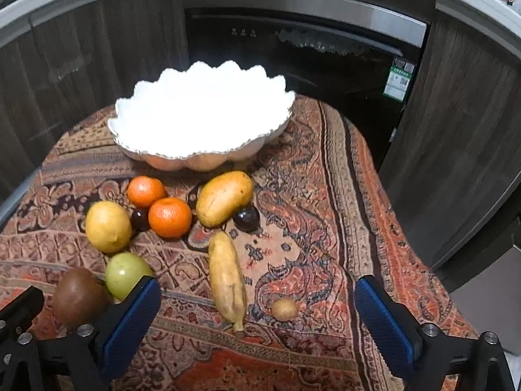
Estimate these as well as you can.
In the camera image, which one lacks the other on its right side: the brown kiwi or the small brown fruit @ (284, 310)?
the small brown fruit
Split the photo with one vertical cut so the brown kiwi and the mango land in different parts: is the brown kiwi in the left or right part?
left
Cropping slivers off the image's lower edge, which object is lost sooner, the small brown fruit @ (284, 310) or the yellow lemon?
the small brown fruit
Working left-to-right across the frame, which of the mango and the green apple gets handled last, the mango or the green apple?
the mango
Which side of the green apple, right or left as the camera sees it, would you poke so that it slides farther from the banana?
right
